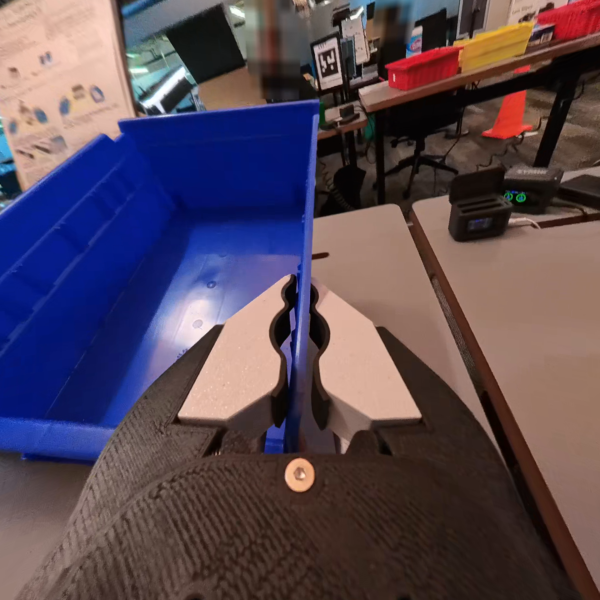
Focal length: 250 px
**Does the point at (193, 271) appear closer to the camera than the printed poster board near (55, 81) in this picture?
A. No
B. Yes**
B. Yes

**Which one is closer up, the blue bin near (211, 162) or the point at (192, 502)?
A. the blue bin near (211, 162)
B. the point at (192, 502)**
B. the point at (192, 502)

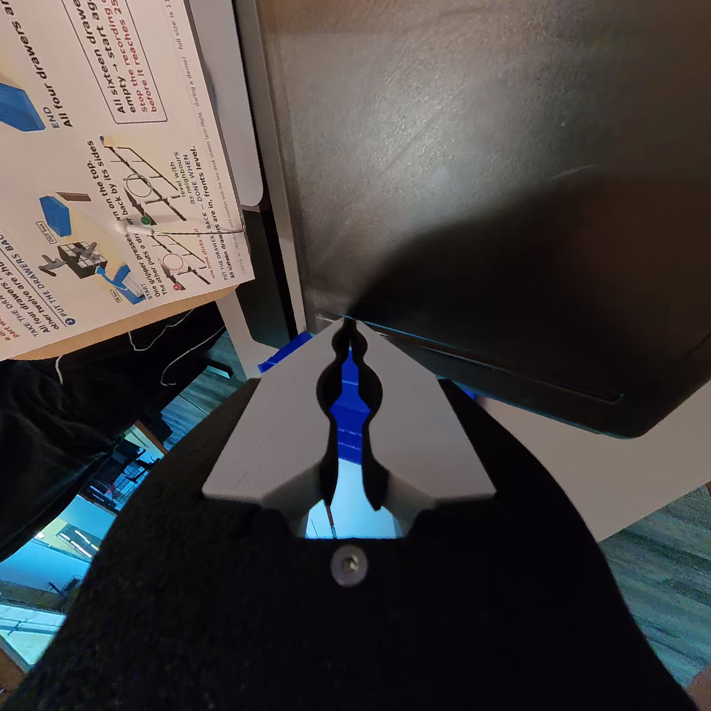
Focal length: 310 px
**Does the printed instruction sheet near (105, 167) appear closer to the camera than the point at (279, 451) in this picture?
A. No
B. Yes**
A. No

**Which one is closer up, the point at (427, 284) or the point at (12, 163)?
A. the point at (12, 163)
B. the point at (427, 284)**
B. the point at (427, 284)

